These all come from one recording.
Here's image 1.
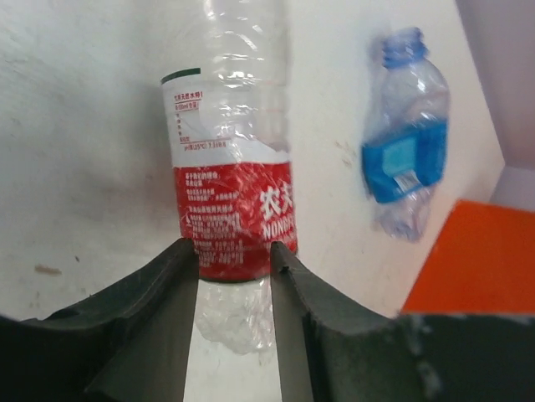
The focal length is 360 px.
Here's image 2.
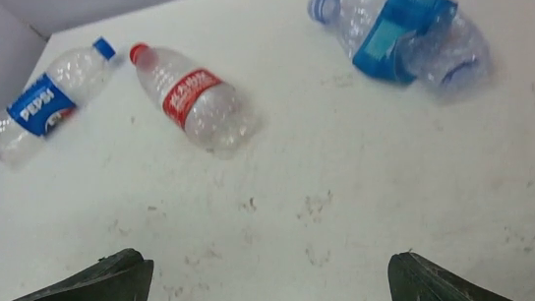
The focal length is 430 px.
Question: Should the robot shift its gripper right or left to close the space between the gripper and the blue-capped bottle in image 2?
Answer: right

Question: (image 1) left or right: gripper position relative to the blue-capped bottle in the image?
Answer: left

